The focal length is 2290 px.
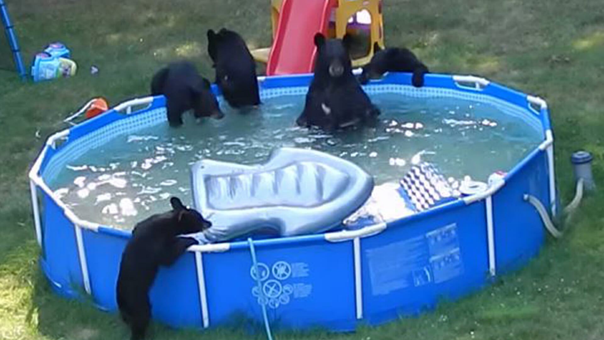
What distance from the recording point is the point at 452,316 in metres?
12.0

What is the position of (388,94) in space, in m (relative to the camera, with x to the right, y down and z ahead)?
(0.71, -0.62, 18.64)

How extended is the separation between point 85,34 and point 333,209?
1290cm

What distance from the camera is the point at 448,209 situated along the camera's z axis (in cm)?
1205

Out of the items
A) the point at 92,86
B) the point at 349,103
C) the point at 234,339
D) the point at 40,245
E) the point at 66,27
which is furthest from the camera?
the point at 66,27

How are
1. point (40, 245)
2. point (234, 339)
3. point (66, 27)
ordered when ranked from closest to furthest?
point (234, 339), point (40, 245), point (66, 27)

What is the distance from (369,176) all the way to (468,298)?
1315mm

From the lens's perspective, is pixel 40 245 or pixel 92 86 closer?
pixel 40 245

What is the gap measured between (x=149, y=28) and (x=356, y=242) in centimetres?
1412

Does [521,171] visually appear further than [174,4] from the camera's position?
No

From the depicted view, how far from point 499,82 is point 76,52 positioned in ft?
18.5

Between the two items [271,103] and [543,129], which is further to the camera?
[271,103]

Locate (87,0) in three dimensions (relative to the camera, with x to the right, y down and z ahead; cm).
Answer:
(-259, -205, 2770)

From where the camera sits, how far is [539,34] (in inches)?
890

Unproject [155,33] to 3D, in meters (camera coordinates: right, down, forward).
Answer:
(-1.60, -1.49, 25.05)

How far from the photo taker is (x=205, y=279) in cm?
1181

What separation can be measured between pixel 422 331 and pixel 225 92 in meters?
6.79

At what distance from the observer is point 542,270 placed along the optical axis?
12875mm

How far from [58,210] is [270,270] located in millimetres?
1902

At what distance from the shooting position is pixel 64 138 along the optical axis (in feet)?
53.9

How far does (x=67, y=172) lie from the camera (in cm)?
1605

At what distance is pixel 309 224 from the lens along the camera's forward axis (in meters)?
12.5

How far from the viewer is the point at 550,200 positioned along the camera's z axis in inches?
546
